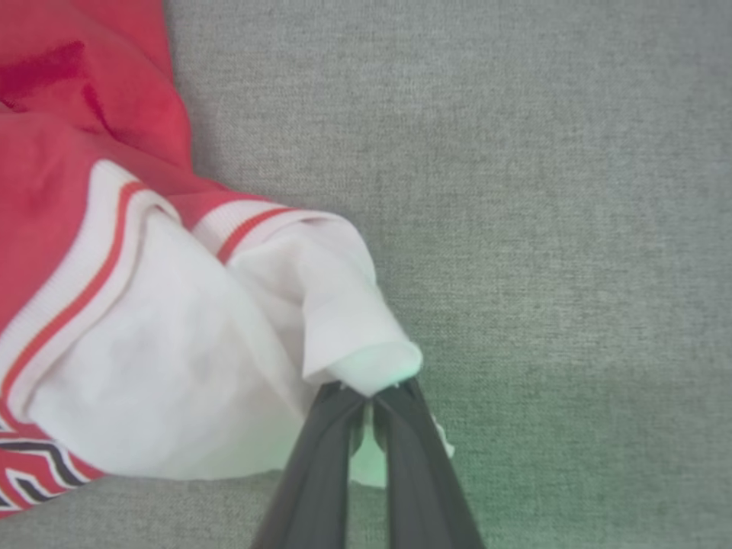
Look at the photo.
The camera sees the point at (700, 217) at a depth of 4.9in.
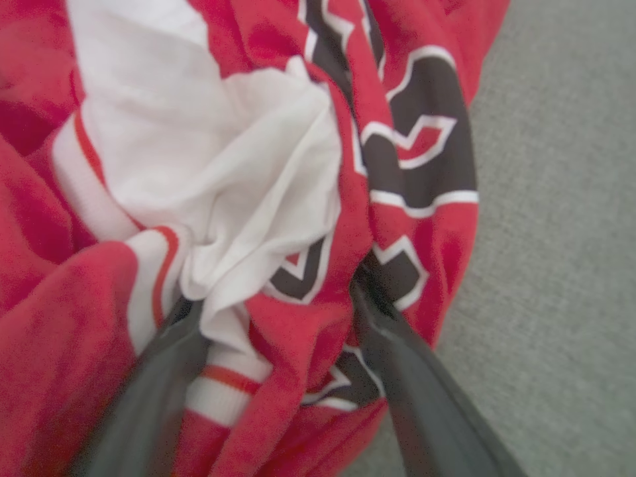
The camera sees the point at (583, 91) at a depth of 5.3in.
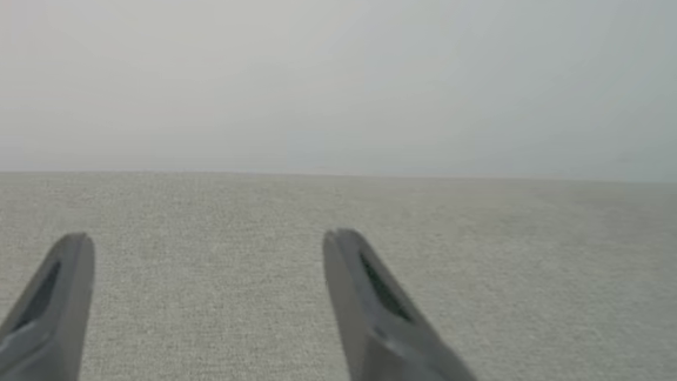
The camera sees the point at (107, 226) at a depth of 14.5in.
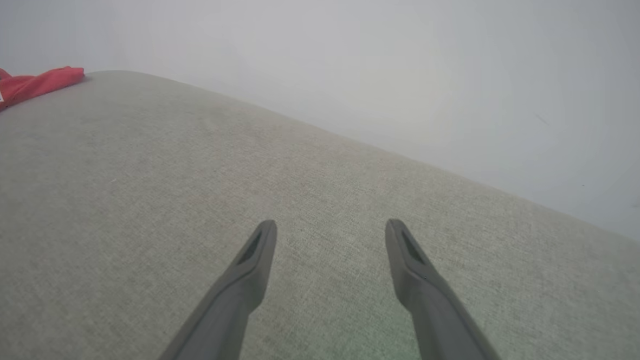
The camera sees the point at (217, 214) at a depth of 8.1in.
